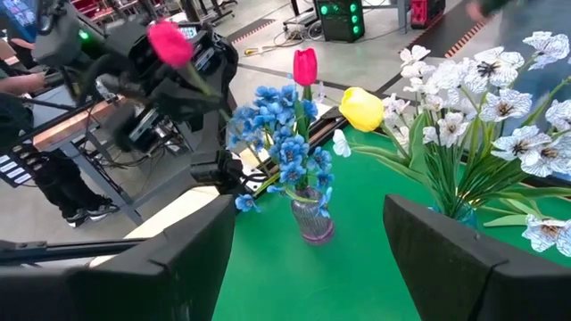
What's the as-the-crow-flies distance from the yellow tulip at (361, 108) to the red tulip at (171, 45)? 20.2 centimeters
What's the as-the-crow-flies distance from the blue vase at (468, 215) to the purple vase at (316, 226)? 22.8 centimeters
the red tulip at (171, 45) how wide 3.2 centimeters
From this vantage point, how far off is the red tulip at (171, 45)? 29.4 centimeters
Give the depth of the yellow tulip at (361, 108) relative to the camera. 27.8 centimeters
